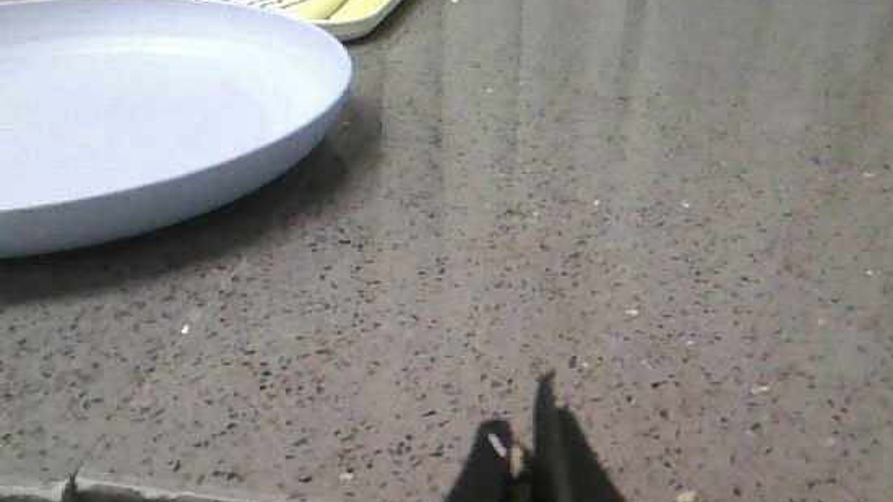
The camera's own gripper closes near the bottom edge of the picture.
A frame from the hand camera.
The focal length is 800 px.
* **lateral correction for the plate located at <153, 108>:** left
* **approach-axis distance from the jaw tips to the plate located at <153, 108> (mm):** 256
